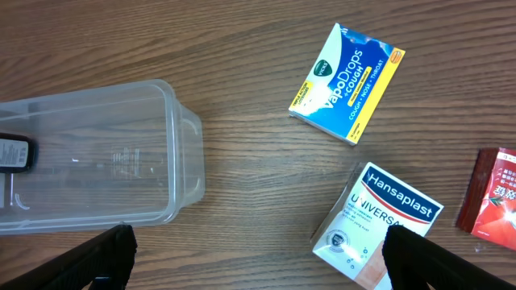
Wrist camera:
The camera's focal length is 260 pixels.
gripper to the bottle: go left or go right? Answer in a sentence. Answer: That's left.
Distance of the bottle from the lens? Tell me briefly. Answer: Maybe 35.3 cm.
